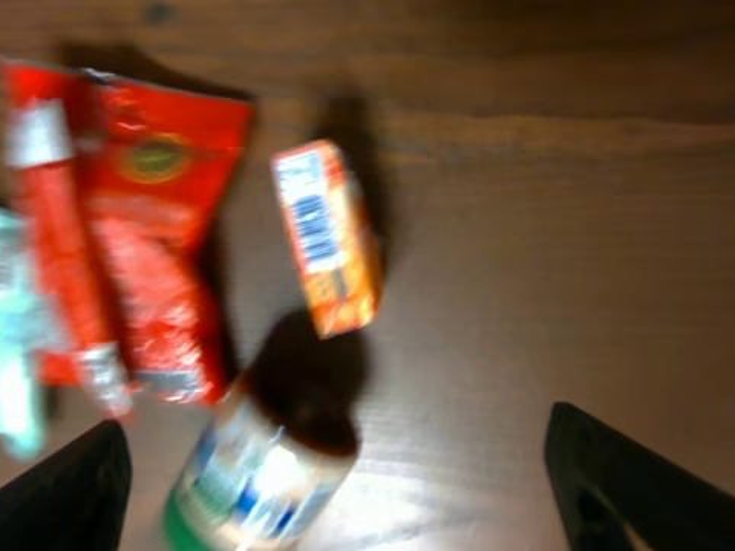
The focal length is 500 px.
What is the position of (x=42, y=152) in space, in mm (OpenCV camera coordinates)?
(-135, -51, 194)

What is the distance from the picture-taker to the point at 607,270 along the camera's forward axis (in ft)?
0.783

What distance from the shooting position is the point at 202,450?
212 mm

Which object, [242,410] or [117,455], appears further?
[242,410]

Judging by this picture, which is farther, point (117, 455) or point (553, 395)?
point (553, 395)

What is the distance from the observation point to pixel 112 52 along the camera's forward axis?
23.7 centimetres

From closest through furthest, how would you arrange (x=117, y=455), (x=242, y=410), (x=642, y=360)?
1. (x=117, y=455)
2. (x=242, y=410)
3. (x=642, y=360)

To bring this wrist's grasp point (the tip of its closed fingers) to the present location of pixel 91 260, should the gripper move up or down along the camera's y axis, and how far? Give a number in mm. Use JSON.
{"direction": "up", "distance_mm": 41}

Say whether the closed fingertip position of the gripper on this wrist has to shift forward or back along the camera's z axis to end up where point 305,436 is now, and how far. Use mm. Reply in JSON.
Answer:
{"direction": "forward", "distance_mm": 112}

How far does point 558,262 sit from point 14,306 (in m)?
0.270

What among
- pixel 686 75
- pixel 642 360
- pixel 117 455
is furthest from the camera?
pixel 642 360

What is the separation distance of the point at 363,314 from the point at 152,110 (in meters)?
0.137

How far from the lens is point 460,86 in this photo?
229 mm

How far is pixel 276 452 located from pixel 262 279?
0.295 feet

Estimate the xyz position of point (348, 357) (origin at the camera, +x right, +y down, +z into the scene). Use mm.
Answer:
(-10, 42, 255)

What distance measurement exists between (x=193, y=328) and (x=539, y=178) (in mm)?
174

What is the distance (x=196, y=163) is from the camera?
215 mm

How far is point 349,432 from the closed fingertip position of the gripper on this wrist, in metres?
0.142

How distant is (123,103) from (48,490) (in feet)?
0.656

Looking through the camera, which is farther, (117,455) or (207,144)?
(207,144)

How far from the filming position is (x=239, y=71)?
0.235m

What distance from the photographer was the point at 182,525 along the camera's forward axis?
210 mm

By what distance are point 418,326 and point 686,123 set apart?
147 mm

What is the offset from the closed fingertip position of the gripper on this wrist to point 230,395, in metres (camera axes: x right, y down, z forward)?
(-0.051, 0.018, 0.118)

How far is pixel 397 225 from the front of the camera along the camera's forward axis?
0.794ft

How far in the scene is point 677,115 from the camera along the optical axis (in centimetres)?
22.5

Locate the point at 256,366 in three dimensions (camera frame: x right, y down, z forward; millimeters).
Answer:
(-59, 48, 260)
